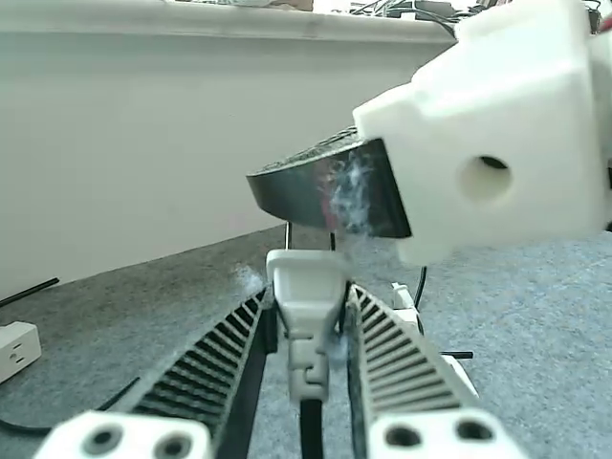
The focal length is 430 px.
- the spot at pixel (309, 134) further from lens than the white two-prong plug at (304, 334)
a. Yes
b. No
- a. Yes
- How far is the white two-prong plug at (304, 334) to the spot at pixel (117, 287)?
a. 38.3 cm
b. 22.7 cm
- a. 38.3 cm
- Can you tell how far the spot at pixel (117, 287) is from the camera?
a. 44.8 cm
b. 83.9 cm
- a. 44.8 cm
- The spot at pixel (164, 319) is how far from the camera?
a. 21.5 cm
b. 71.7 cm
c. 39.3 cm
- c. 39.3 cm
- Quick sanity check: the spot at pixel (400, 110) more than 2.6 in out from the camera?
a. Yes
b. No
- a. Yes
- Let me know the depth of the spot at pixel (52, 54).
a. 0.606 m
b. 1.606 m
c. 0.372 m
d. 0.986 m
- c. 0.372 m
